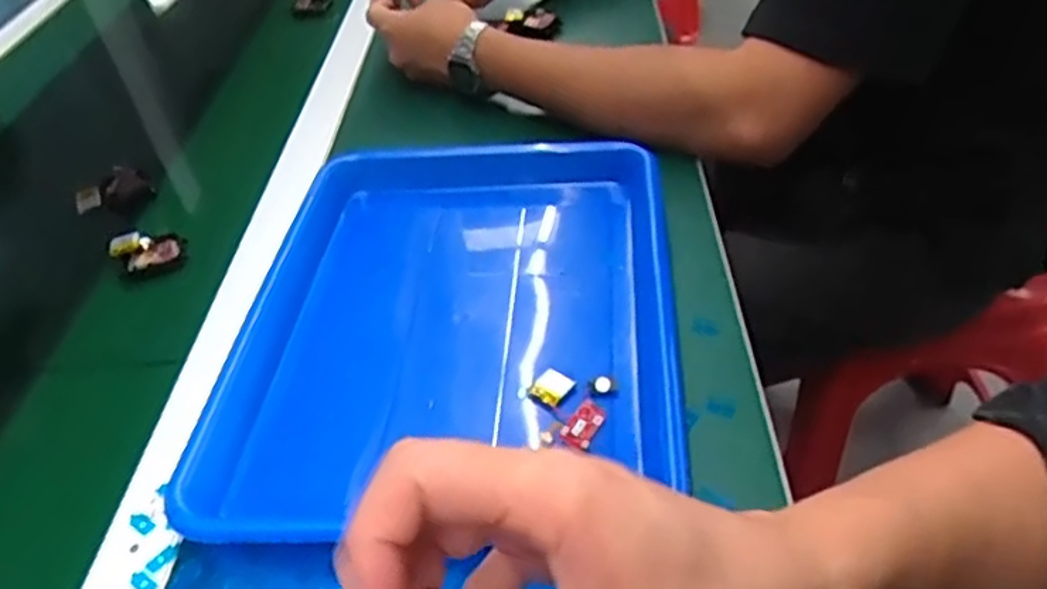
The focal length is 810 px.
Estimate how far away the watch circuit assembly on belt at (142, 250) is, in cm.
59.0
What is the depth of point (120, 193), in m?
0.655
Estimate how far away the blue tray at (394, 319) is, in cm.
50.4
